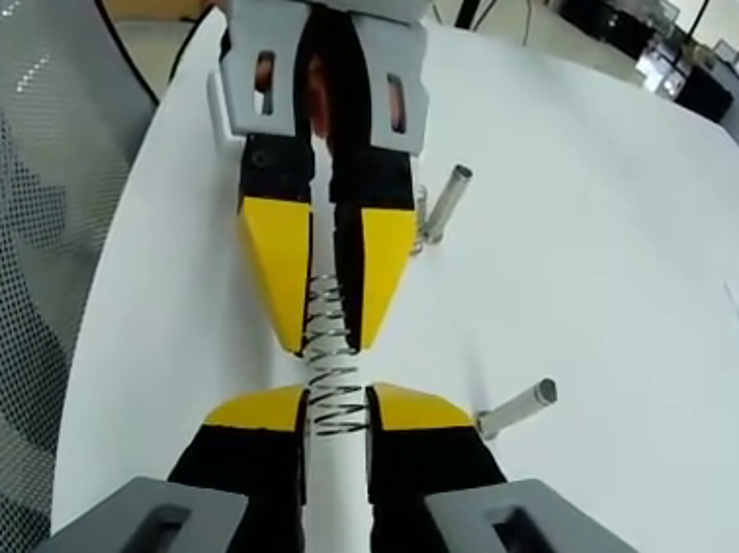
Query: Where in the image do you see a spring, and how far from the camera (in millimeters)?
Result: column 327, row 358, 135 mm
